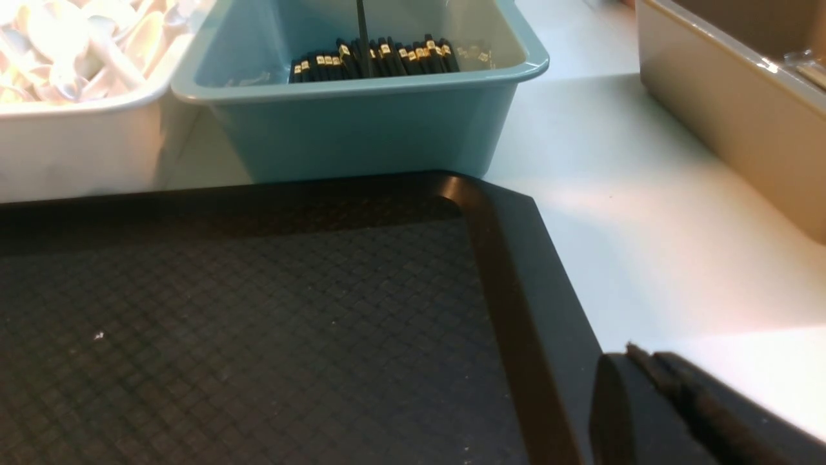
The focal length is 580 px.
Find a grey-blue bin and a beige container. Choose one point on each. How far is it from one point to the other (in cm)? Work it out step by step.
Grey-blue bin: pixel (362, 122), depth: about 35.9 cm
Beige container: pixel (736, 97), depth: about 38.6 cm
Offset across the image: about 24.4 cm
Depth offset = 38.6 - 35.9 = 2.7 cm
Total distance = sqrt(offset across the image^2 + depth offset^2) = sqrt(24.4^2 + 2.7^2) = 24.5 cm
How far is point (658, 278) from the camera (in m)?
0.346
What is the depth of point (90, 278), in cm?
33.9
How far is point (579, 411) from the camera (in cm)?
23.1
